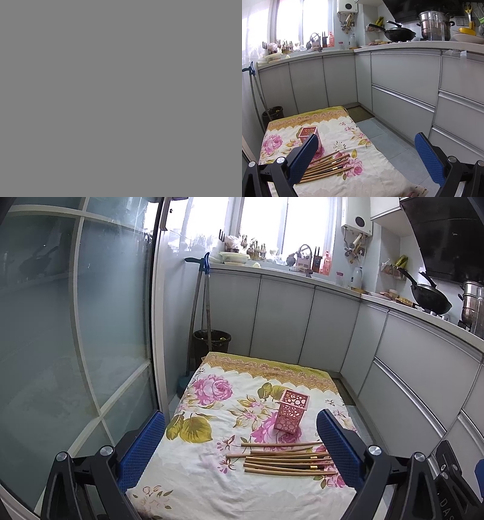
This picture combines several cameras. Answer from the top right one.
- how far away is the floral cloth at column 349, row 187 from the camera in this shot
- Looks like 0.313 metres.
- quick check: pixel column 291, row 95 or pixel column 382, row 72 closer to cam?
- That's pixel column 382, row 72.
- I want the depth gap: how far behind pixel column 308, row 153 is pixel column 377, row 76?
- 0.999 metres farther.
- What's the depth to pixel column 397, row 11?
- Close to 1.112 metres.
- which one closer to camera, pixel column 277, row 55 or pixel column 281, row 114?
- Should be pixel column 281, row 114.
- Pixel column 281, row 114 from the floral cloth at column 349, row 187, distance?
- approx 1.044 metres
